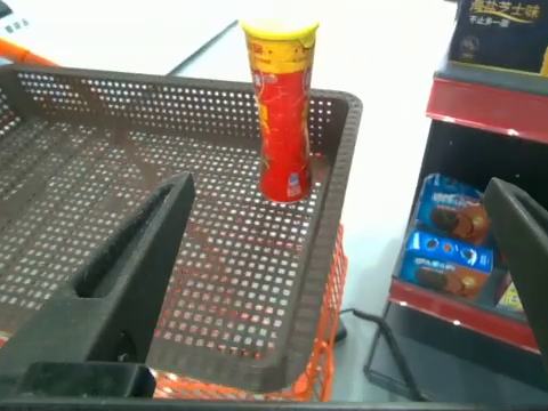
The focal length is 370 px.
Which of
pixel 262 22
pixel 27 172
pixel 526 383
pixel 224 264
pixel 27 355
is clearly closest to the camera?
pixel 27 355

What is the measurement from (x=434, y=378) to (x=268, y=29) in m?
0.984

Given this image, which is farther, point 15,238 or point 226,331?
point 15,238

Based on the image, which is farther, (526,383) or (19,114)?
(526,383)

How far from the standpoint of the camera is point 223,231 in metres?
0.425

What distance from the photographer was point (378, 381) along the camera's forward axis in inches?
39.24

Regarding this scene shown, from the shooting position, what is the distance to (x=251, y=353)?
324 millimetres

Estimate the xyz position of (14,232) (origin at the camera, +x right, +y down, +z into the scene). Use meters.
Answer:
(-0.298, 0.031, 0.453)

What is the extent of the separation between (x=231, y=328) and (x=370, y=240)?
111.1 cm

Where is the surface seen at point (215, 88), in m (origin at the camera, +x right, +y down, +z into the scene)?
(-0.076, -0.153, 0.496)

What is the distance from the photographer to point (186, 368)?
280 mm

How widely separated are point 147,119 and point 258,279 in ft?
1.032

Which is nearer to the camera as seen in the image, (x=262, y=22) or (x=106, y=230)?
(x=262, y=22)

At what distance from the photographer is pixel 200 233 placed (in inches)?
16.82

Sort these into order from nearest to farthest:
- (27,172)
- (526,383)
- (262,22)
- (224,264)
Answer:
(262,22) → (224,264) → (27,172) → (526,383)

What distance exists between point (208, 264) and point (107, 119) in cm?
31.5

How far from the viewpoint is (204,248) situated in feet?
1.351

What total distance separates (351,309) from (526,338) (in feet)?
2.017

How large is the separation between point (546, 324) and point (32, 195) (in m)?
0.550

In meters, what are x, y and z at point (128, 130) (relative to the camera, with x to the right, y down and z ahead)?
(-0.213, -0.110, 0.570)

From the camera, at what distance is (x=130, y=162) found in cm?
52.2

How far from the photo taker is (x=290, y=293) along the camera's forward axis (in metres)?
0.360

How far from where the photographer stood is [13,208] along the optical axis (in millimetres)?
481
